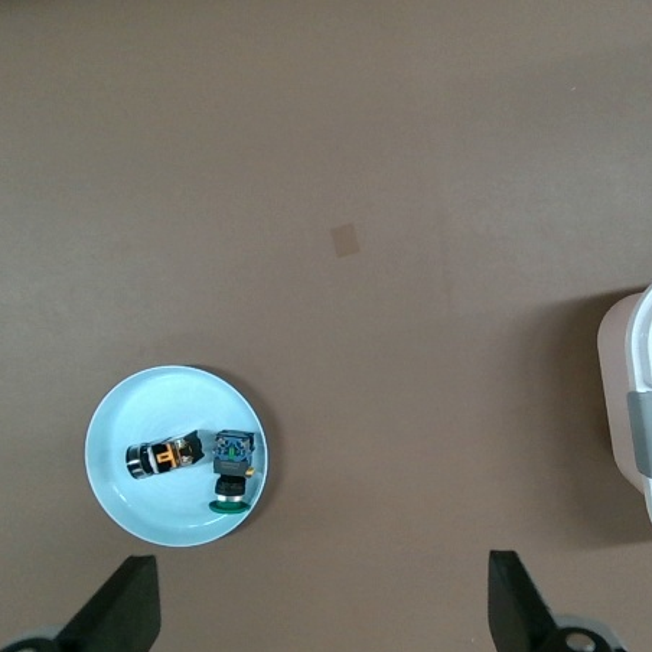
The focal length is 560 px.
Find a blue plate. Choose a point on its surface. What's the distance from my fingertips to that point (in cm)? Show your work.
Where the fingertips would meet: at (327, 563), depth ≈ 16.4 cm
Blue plate: at (163, 403), depth ≈ 57.2 cm
Forward = object depth - fingertip depth = 57.2 - 16.4 = 40.8 cm
Right of the fingertips ≈ -19.3 cm
Down from the fingertips ≈ -1.0 cm
Total distance = sqrt(forward^2 + right^2 + down^2) = sqrt(40.8^2 + (-19.3)^2 + (-1.0)^2) = 45.1 cm
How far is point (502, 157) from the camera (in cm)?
54.7
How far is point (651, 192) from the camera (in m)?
0.544
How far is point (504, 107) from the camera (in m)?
0.544
